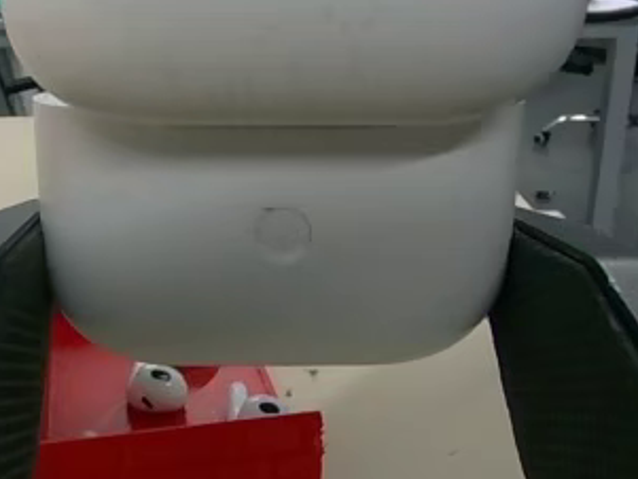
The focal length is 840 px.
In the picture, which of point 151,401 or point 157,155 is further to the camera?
point 151,401

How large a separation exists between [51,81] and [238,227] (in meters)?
0.023

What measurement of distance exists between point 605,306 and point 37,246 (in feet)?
0.182

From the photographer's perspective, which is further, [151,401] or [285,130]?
[151,401]

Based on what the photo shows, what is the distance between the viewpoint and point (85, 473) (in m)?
0.203

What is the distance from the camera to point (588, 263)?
8.0 centimetres

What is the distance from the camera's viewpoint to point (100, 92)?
0.073m

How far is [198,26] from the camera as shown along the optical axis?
0.070m

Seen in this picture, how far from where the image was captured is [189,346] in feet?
0.290

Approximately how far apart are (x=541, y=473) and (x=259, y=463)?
0.145 metres

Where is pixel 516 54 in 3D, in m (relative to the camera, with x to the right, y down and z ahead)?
(0.017, -0.017, 0.075)

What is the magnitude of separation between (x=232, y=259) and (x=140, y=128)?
0.016 metres

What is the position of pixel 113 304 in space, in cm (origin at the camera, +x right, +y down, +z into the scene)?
(-2.2, 0.7, 8.6)

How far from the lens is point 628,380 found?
69 millimetres

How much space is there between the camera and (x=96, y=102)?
7.5 centimetres

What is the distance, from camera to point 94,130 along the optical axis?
0.260 feet

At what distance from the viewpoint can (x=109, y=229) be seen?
0.082 metres

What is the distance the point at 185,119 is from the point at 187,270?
16 mm

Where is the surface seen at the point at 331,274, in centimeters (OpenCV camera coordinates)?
(0.1, 0.3, 8.3)

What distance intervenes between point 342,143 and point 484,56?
0.60 inches

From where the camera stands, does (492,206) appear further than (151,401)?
No
